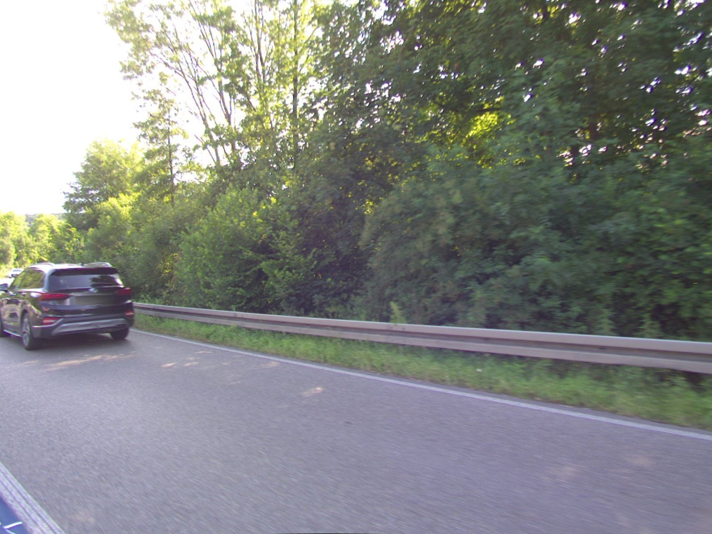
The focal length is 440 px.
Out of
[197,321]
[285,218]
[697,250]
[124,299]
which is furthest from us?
[285,218]

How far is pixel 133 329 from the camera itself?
749 centimetres

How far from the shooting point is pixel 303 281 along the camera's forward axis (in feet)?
34.9

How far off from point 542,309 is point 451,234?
73.4 inches

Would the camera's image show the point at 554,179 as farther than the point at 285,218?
No

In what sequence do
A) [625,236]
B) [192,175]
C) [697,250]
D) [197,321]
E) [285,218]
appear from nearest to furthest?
[697,250], [625,236], [197,321], [285,218], [192,175]

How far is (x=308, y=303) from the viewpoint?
10718 mm

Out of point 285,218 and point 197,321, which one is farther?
point 285,218

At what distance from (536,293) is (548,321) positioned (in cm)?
53

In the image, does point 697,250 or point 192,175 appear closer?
point 697,250

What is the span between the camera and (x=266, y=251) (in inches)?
501

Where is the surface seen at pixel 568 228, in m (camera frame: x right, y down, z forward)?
(3.96, -0.70, 8.59)

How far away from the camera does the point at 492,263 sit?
24.6ft

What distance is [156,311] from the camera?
25.9ft

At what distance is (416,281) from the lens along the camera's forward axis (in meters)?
8.82

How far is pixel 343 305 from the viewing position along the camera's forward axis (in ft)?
34.8

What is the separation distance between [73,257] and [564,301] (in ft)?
99.9

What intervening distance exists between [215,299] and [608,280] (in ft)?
30.1

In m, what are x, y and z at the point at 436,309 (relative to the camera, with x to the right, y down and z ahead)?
(1.37, 0.71, 7.69)

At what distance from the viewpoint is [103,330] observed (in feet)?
23.3

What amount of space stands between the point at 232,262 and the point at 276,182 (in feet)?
12.2

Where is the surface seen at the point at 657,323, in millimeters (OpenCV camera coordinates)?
(4604, 841, 7120)

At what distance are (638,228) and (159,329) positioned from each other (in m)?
7.92
